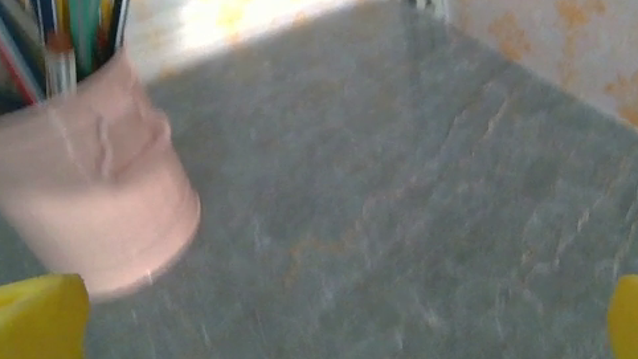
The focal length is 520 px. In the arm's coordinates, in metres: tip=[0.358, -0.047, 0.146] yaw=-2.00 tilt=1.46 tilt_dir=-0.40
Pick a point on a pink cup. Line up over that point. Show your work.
Pink cup: pixel (82, 170)
Spot straight below the gripper: below the image
Gap right in the image: about -0.137 m
Gap up in the image: about 0.126 m
Image right, in the arm's axes = (cos(yaw), sin(yaw)) = (cos(-2.00), sin(-2.00)) = (-0.416, -0.909)
Image up, in the arm's axes = (-sin(yaw), cos(yaw)) = (0.909, -0.416)
Move = gap right * image right + gap up * image up = -0.137 * (-0.416, -0.909) + 0.126 * (0.909, -0.416) = (0.172, 0.072) m
Goal = tip + move = (0.358, -0.047) + (0.172, 0.072) = (0.530, 0.025) m
Length of the move = sqrt(0.172^2 + 0.072^2) = 0.186 m
Lined up before the move (within 0.02 m)? 0.186 >= 0.02, so no
